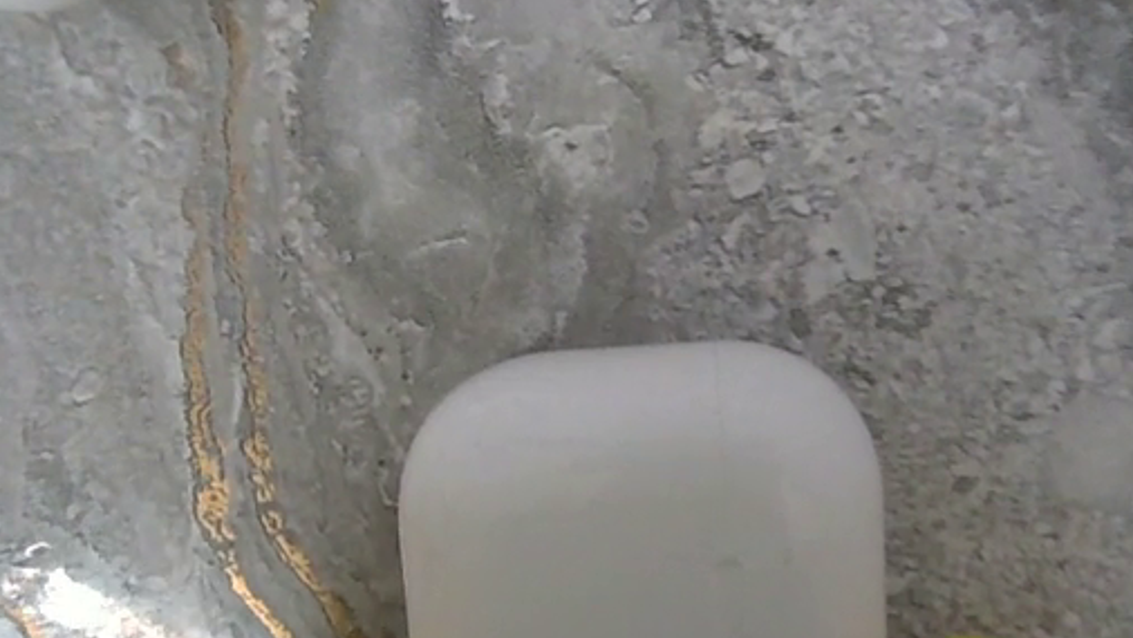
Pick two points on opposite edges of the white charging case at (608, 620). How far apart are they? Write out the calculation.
Real size ≈ 4.2 cm
Edge pixels: (410, 626), (882, 614)
Apparent size = √((882 − 410)² + (626 − 614)²) = 472 px
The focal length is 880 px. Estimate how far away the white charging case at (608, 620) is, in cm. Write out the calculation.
Depth = focal length × real size / apparent size = 880 × 4.2 / 472 = 7.8 cm
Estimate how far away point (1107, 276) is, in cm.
9.0
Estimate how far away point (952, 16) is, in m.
0.088
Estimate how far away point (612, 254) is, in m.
0.091
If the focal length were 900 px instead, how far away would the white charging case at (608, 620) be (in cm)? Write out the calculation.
Depth = focal length × real size / apparent size = 900 × 4.2 / 472 = 8.0 cm
